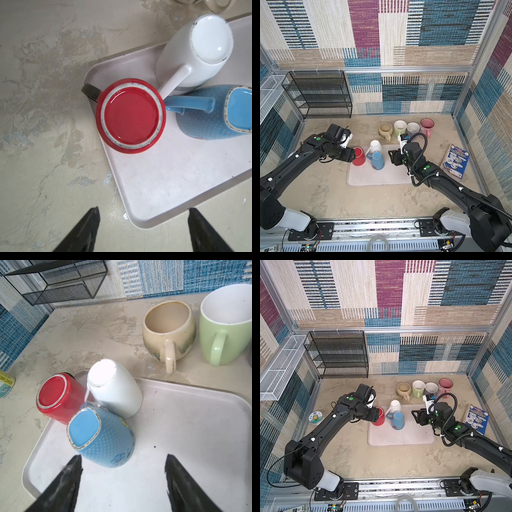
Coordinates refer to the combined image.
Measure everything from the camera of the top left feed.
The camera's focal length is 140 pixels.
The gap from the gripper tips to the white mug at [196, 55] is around 140 mm.
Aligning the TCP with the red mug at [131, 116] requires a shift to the left.
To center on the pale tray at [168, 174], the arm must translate right.
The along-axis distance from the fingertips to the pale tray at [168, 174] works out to 122 mm.
